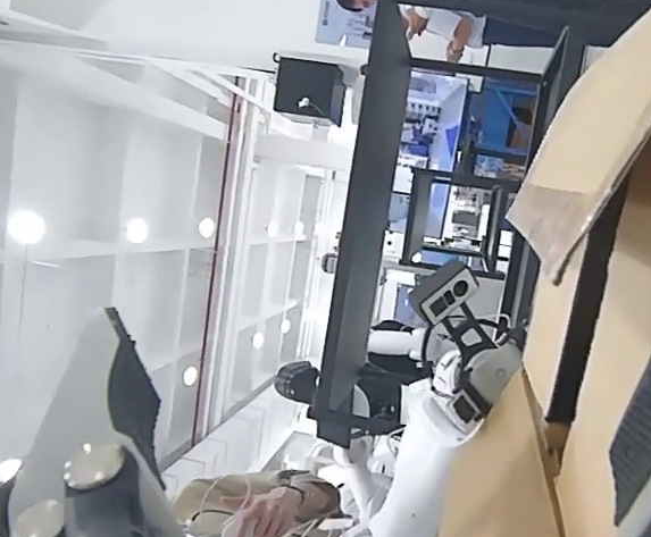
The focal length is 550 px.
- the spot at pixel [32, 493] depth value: 8.7 cm
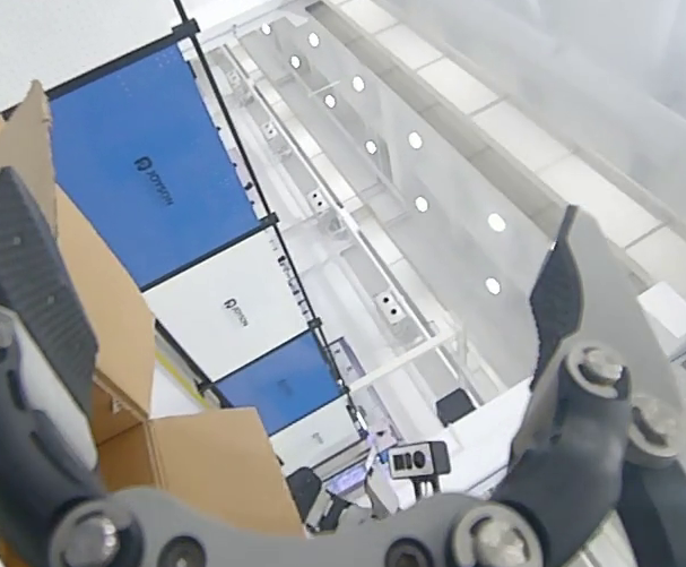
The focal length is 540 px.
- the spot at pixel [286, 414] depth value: 524.7 cm
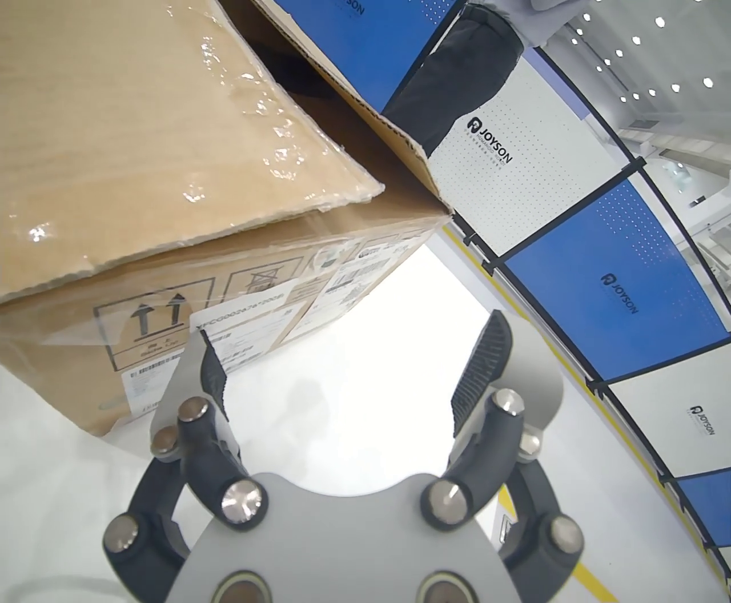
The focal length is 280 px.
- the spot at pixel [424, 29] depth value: 169.8 cm
